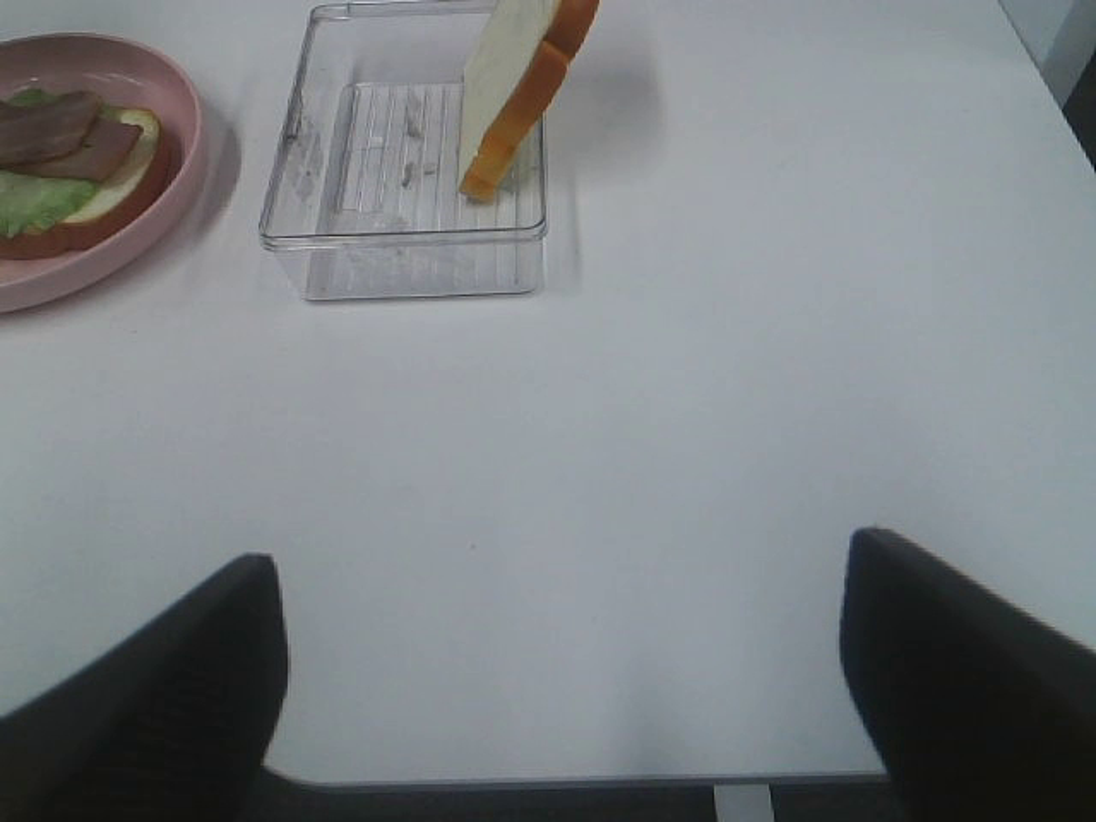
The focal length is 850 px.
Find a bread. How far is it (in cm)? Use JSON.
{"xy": [131, 189], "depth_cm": 44.6}
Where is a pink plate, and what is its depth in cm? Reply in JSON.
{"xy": [131, 76], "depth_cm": 51.4}
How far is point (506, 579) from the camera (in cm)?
34.6
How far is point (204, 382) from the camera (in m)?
0.406
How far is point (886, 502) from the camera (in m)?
0.361
